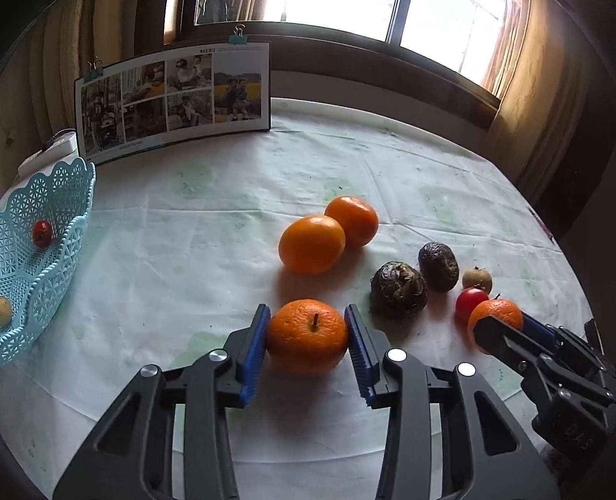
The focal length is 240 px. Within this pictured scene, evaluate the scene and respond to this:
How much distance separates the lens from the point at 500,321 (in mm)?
89

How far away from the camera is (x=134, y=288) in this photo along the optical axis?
0.415 feet

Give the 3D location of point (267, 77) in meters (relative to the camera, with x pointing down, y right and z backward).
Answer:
(-0.246, -0.054, -0.264)

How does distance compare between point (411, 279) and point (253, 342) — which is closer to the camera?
point (253, 342)

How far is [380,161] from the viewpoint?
0.955 feet

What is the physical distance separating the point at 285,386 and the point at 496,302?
0.130 meters

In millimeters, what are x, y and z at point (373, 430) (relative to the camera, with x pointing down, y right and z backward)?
(96, 36, -96)

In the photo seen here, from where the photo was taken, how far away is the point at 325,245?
0.141 meters

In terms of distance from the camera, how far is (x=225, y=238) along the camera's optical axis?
0.167 m

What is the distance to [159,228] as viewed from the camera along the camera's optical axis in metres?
0.163

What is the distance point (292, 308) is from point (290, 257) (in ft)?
0.133

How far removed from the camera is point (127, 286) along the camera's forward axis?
4.95 inches

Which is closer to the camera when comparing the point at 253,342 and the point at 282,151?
the point at 253,342

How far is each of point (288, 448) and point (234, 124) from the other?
13.78 inches

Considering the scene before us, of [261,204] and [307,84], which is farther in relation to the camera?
[307,84]

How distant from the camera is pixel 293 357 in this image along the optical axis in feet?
0.314

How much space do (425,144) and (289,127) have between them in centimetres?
27.6

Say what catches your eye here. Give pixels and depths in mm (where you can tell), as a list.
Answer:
- stemmed round orange (307, 337): 96 mm
- blue lattice plastic basket (46, 262)
